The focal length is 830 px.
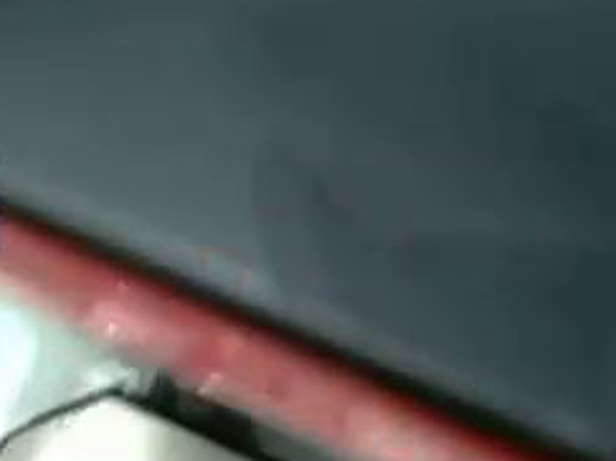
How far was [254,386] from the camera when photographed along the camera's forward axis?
208 millimetres

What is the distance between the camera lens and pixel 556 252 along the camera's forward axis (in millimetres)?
192

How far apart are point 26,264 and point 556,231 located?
0.13 meters

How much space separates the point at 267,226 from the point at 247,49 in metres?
0.04

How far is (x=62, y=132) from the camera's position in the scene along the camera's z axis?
209mm

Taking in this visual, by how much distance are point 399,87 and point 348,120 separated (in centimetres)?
1.4

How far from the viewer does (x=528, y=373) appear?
189 mm

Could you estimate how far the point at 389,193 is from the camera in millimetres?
197

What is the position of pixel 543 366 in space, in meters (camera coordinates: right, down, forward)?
(0.051, 0.030, 0.188)

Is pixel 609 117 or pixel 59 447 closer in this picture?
pixel 609 117

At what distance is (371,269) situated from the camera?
0.641ft

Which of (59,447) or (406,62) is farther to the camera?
(59,447)

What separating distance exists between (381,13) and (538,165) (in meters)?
0.05

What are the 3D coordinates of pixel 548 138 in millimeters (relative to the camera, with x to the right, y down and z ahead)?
(55, -21, 195)

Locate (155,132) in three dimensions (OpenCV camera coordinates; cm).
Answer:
(-3.9, -2.4, 20.6)

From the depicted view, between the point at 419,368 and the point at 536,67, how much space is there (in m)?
0.07

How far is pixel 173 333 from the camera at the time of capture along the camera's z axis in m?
0.20

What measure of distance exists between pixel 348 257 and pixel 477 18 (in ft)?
0.21

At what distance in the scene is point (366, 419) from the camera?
0.646 feet

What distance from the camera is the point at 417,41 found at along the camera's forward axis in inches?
7.94
